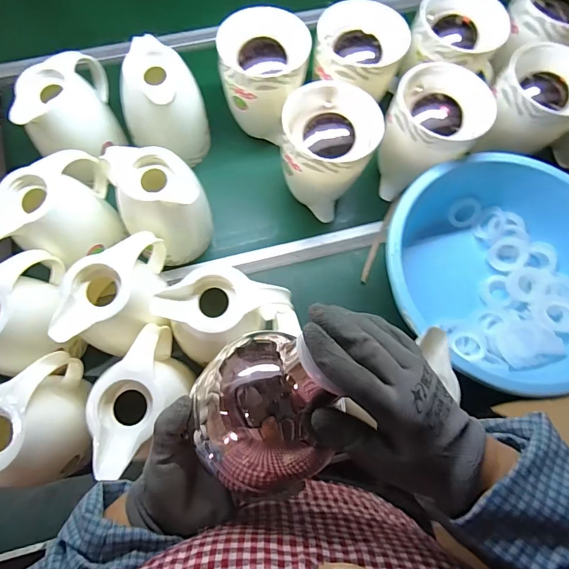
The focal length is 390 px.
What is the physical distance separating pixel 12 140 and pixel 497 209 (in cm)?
97.2

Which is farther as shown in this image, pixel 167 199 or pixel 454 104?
pixel 454 104

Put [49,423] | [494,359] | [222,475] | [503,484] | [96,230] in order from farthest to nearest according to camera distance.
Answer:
[494,359]
[96,230]
[49,423]
[222,475]
[503,484]

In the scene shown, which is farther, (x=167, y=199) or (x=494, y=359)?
(x=494, y=359)

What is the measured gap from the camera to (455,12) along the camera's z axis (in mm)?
721

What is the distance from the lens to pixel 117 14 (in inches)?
41.87

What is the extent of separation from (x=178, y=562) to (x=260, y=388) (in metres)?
0.133

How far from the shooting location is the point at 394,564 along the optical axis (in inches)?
11.54

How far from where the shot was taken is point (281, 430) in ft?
1.059

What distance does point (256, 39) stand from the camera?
0.647 metres

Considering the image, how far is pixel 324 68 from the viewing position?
2.192 feet

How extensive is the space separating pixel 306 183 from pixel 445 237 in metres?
0.315

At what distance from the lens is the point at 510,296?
73.3cm

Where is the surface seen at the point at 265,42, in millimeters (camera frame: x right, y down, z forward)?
(-34, -416, 659)

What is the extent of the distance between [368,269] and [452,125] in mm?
273

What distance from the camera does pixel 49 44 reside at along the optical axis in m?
1.021

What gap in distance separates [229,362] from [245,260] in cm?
37.6

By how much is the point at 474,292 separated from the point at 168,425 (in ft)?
2.013

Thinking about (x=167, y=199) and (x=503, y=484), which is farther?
(x=167, y=199)

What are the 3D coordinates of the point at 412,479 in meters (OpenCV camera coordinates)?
(0.087, 0.133, 0.284)

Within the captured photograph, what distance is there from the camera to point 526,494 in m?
0.281

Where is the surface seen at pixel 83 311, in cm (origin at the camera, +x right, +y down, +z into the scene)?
(-25.7, 3.3, 48.5)

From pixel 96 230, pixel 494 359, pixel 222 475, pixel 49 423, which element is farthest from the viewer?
pixel 494 359
